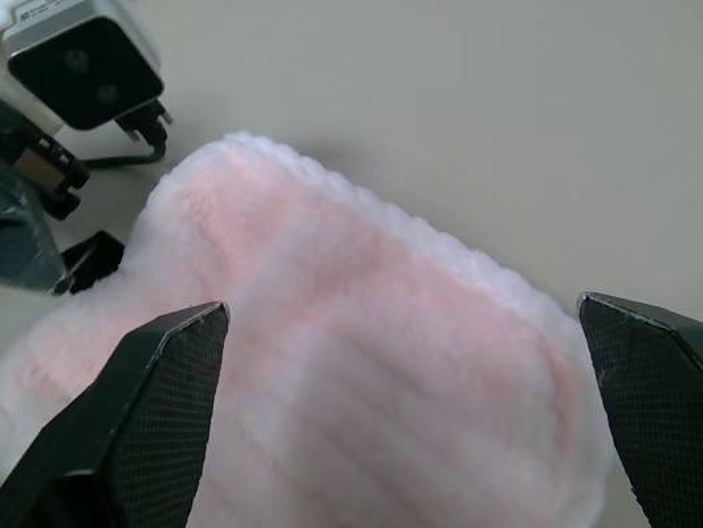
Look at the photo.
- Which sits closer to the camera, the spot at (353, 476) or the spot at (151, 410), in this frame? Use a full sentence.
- Of the spot at (353, 476) and the spot at (151, 410), nearest the camera position is the spot at (151, 410).
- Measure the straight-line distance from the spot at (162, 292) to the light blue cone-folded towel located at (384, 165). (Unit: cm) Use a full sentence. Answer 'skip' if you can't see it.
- skip
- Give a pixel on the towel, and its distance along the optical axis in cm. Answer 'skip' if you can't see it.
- (362, 418), 14.4 cm
